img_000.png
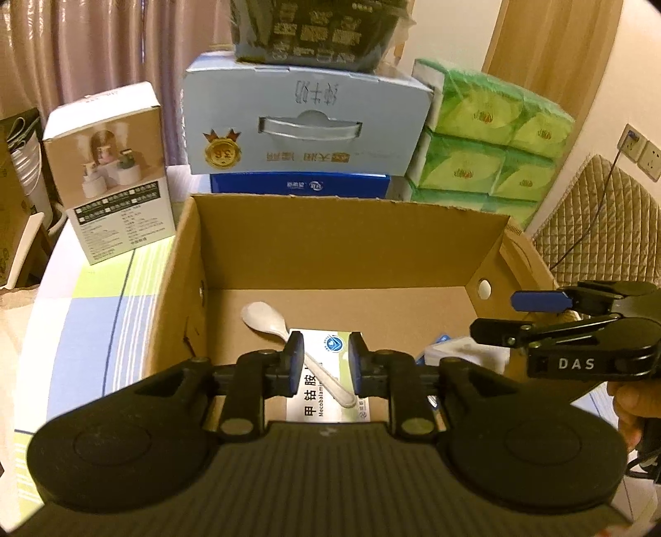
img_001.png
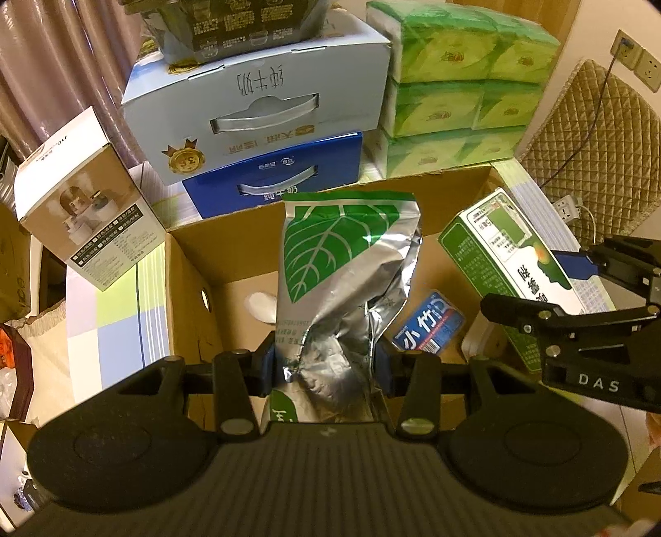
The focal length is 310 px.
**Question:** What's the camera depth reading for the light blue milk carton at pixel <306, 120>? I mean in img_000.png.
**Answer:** 30.0 cm

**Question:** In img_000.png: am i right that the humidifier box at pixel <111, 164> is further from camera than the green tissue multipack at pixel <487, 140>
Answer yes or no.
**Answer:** no

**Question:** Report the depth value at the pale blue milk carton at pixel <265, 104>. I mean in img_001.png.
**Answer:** 27.0 cm

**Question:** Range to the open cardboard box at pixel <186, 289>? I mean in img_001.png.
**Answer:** 24.8 cm

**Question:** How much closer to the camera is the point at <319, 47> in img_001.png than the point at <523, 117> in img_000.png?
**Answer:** 8.7 cm

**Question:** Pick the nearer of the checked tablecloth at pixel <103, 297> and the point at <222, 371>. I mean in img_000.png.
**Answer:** the point at <222, 371>

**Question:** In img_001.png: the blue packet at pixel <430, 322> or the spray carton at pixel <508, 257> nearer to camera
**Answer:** the spray carton

